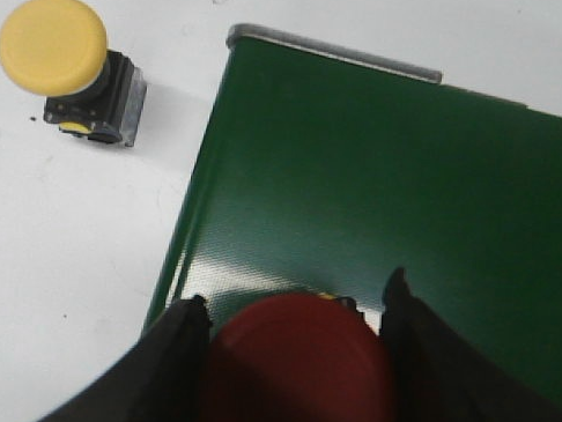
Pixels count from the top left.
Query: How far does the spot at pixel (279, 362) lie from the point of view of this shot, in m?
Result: about 0.108 m
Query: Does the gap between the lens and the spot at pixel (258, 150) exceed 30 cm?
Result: no
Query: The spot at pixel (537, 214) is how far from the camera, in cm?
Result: about 19.8 cm
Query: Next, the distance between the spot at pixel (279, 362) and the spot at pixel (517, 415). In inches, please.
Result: about 1.8 in
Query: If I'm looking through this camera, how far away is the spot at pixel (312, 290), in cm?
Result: about 19.4 cm
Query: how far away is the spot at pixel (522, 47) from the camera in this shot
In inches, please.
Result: about 11.1 in
